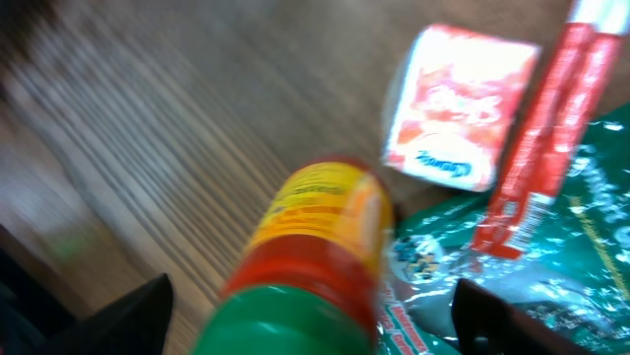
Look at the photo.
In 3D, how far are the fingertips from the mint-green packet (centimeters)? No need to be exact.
17cm

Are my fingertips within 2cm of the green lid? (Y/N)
N

